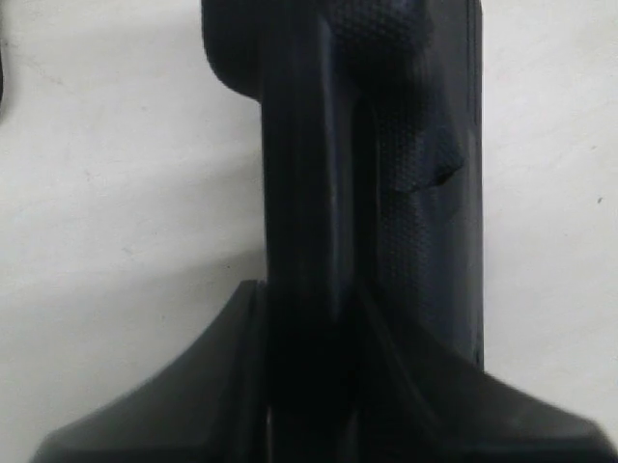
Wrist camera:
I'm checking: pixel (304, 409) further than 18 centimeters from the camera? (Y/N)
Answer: N.
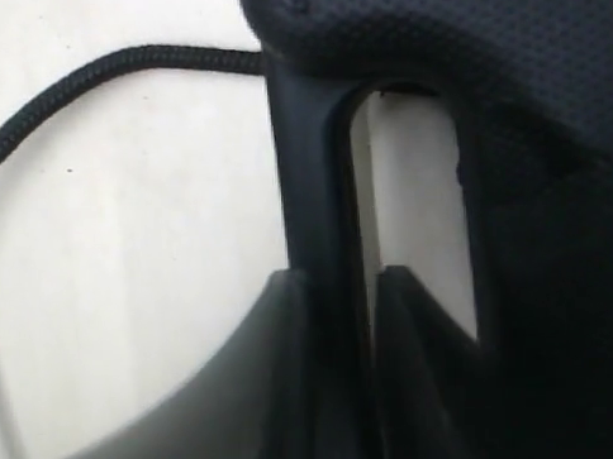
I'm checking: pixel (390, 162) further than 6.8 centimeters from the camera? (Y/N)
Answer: Y.
